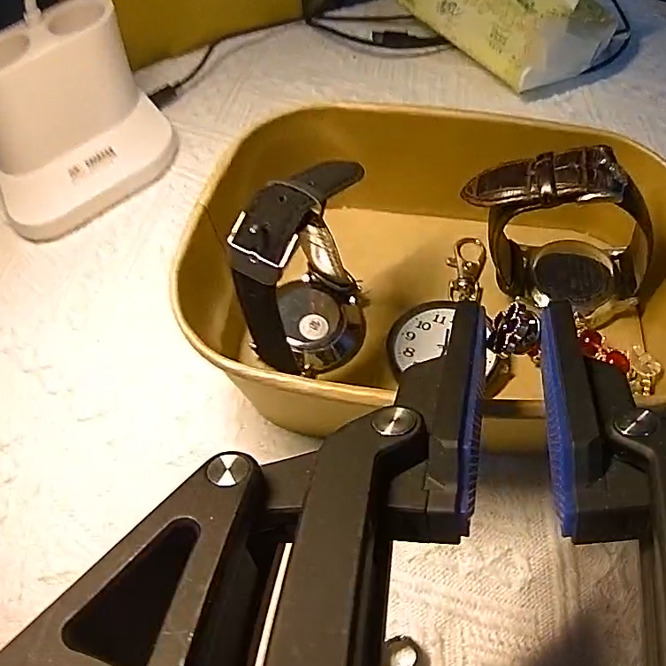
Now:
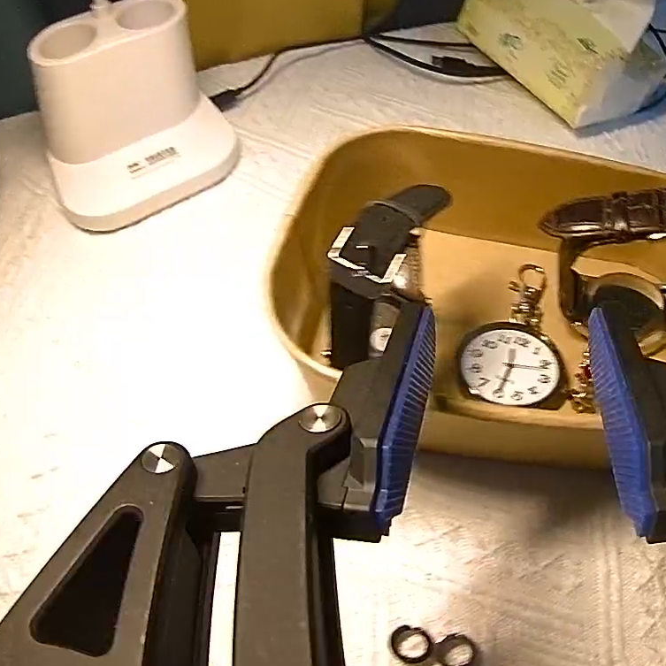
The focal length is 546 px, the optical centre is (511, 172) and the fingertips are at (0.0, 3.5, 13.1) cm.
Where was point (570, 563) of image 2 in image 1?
[519, 558]
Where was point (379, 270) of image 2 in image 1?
[275, 253]
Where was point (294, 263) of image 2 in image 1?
[210, 253]
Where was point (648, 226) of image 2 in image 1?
[576, 187]
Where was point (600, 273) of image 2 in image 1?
[543, 242]
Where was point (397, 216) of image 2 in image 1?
[294, 195]
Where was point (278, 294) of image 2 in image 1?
[186, 286]
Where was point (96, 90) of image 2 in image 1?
[33, 99]
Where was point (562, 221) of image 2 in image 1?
[484, 188]
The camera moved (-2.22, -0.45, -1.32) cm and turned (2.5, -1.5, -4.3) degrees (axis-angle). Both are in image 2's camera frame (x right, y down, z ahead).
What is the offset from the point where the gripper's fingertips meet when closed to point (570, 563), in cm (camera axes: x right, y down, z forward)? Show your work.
Match in image 1: (519, 558)
Lens distortion: too large to triangulate
Depth by eye ≈ 14.4 cm
Right of the camera ≈ 1.9 cm
Down from the camera ≈ 12.8 cm
Offset = (right, down, depth) - fingertips = (1.9, 12.8, 14.4) - (0.0, 3.5, 13.1) = (1.9, 9.3, 1.3) cm
Between the fingers? no
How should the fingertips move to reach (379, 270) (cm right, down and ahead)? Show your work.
Match in image 1: (275, 253)
Lens distortion: too large to triangulate
Depth by eye ≈ 13.9 cm
Right of the camera = (x - centre x) * depth / focal length = (379 - 511) * 13.9 / 546 = -3.4 cm
Down from the camera = (y - centre y) * depth / focal length = (270 - 172) * 13.9 / 546 = 2.5 cm
Offset = (right, down, depth) - fingertips = (-3.4, 2.5, 13.9) - (0.0, 3.5, 13.1) = (-3.4, -1.0, 0.8) cm
Between the fingers? maybe
